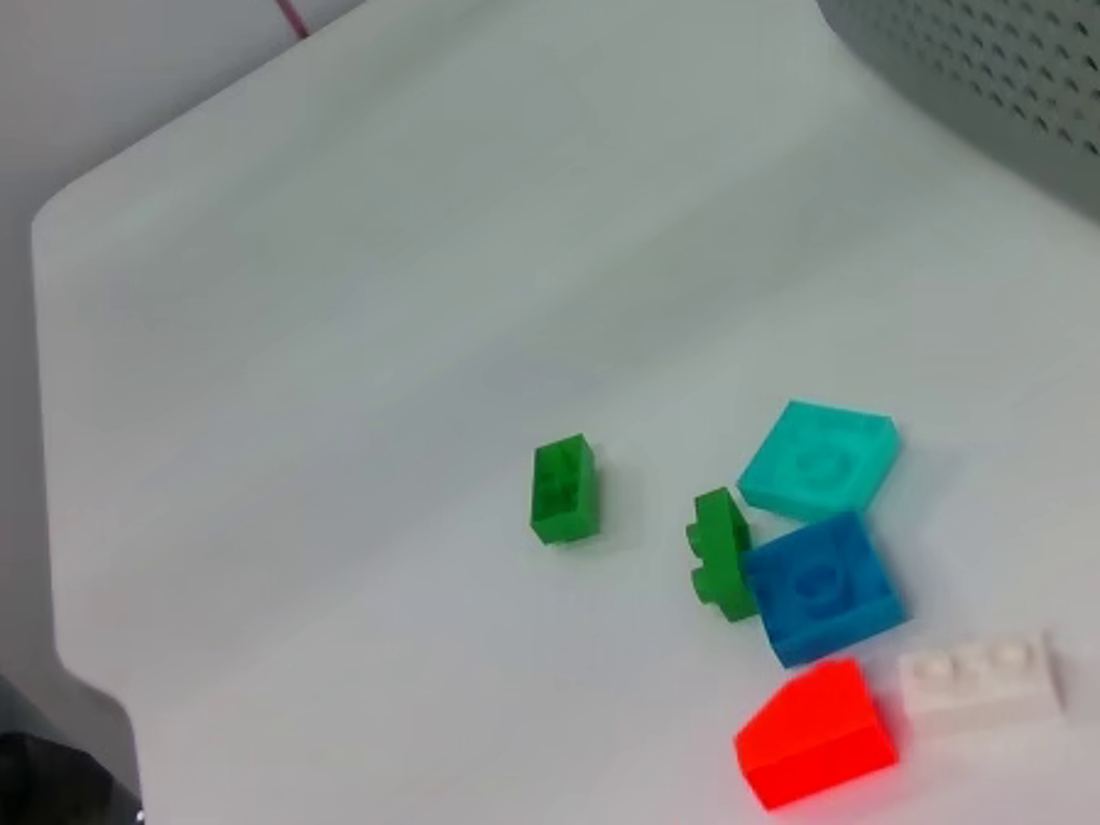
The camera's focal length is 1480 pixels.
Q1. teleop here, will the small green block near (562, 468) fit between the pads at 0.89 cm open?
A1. no

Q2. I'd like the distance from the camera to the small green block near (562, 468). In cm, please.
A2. 43.3 cm

